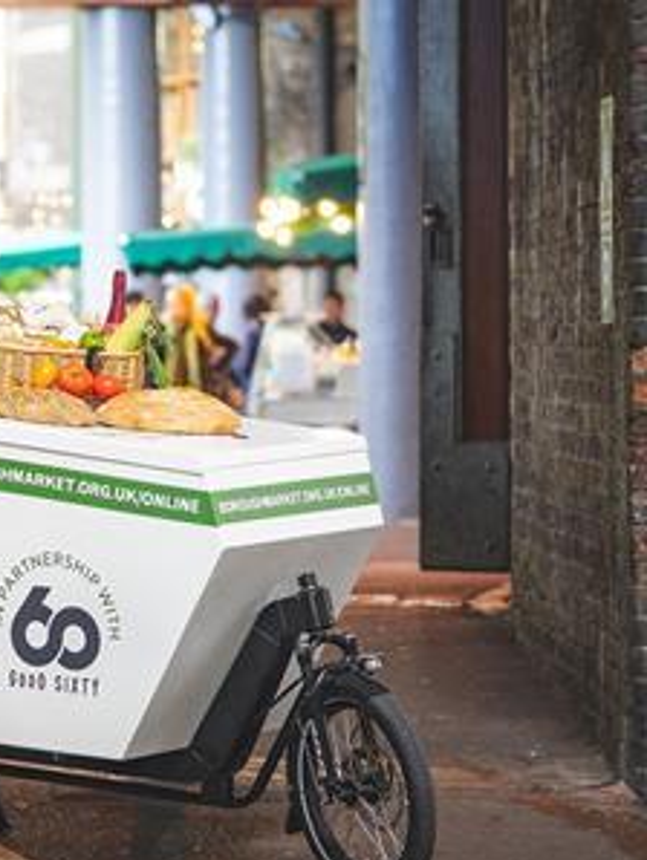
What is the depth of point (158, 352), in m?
7.47
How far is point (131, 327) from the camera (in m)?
7.45
